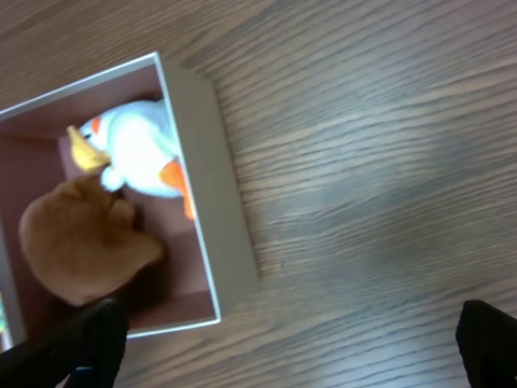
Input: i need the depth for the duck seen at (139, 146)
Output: 0.26 metres
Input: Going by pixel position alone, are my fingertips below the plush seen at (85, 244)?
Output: yes
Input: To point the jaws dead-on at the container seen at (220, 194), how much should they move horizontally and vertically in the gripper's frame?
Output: left by 0.05 metres, down by 0.05 metres
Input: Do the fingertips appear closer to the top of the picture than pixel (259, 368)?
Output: yes
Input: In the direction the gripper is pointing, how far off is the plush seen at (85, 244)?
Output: 0.17 metres
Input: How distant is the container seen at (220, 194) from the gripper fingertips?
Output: 0.20 metres
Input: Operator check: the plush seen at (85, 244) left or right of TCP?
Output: left
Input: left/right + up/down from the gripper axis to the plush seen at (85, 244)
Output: left by 0.17 metres, down by 0.09 metres
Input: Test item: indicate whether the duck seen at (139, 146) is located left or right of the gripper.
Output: left
